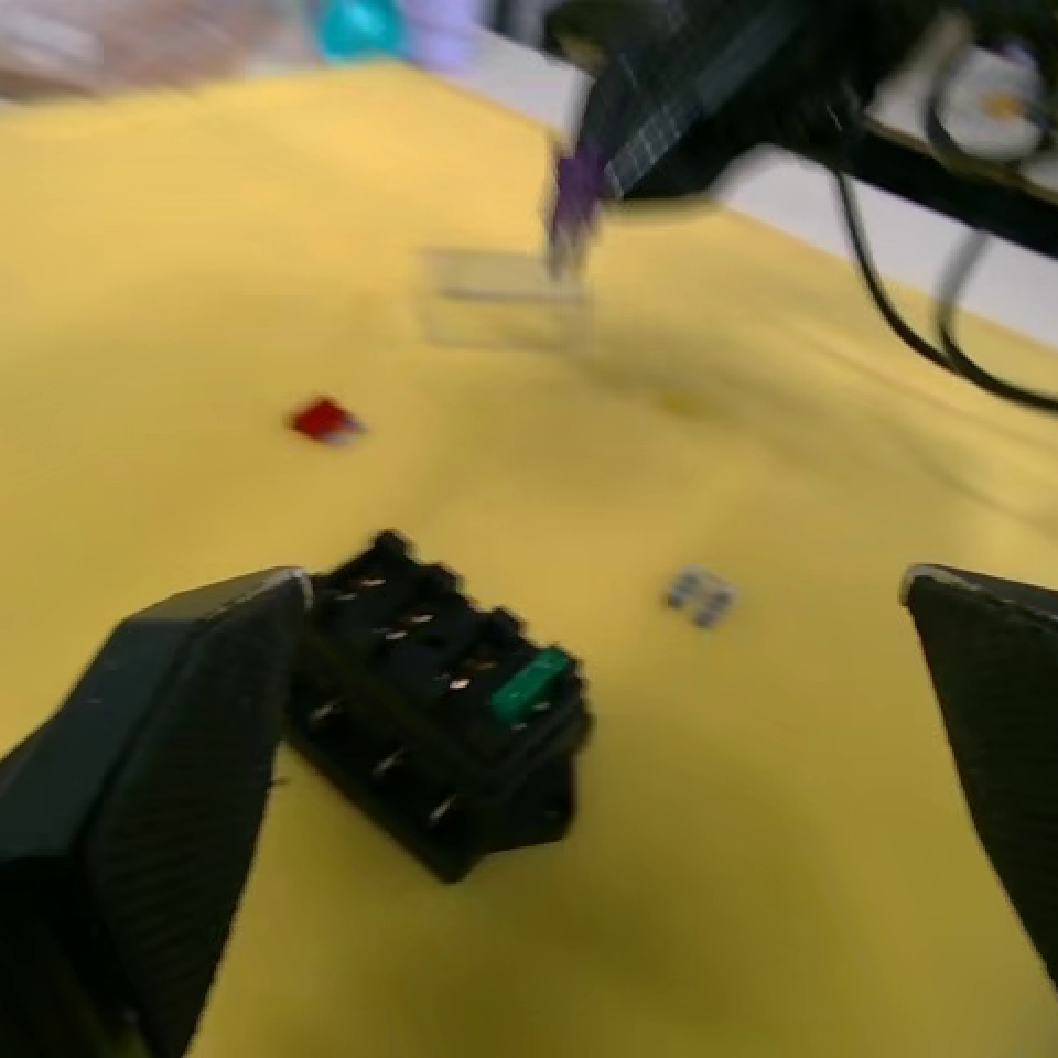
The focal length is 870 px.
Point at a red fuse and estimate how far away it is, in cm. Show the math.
Location: (325, 422)
Edge pixels: (301, 407), (352, 438)
Apparent span = sqrt((352 - 301)**2 + (438 - 407)**2) = 60 px
Real span ~ 1.9 cm
Distance = focal length * real span / apparent span = 870 * 1.9 / 60 = 27.6 cm
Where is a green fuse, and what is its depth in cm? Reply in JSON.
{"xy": [527, 686], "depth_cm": 17.2}
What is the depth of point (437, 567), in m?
0.196
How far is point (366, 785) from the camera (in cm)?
17.2
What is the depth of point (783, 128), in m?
0.165
